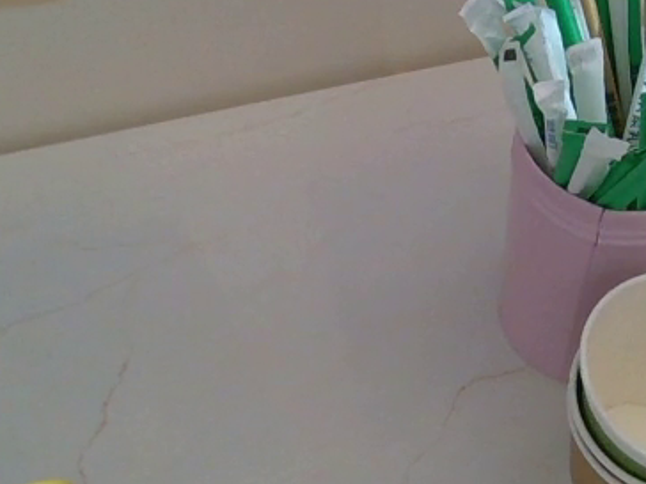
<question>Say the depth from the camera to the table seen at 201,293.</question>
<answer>The depth of the table seen at 201,293 is 476 millimetres.</answer>
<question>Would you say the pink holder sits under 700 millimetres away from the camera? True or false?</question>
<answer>True</answer>
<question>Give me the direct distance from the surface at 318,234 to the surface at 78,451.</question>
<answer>The surface at 318,234 and the surface at 78,451 are 200 millimetres apart.</answer>
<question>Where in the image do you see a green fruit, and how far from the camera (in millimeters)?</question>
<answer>There isn't a green fruit in this view.</answer>
